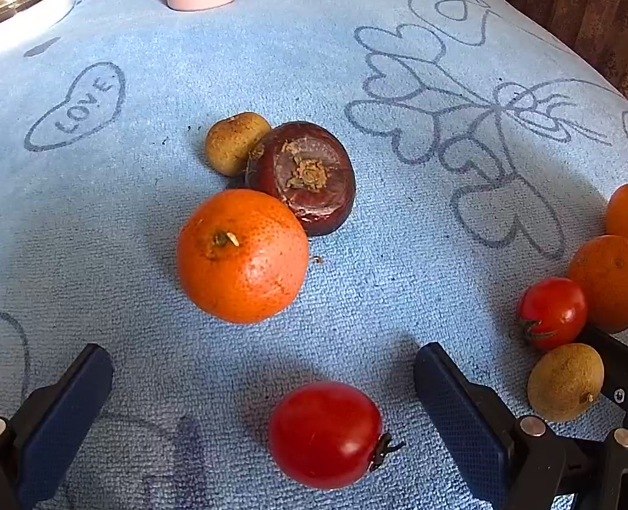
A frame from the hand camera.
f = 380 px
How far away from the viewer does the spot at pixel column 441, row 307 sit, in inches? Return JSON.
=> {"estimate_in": 5.0}
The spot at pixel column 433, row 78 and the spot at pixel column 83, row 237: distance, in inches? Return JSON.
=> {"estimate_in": 8.4}
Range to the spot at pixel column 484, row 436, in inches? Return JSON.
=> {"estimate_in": 2.8}
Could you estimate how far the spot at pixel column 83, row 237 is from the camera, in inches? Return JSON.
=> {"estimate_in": 4.9}
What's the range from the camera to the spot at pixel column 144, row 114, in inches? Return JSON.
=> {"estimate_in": 6.6}
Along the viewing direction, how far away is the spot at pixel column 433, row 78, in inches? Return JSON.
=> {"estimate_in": 8.3}
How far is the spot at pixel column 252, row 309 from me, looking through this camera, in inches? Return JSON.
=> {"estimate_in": 3.9}
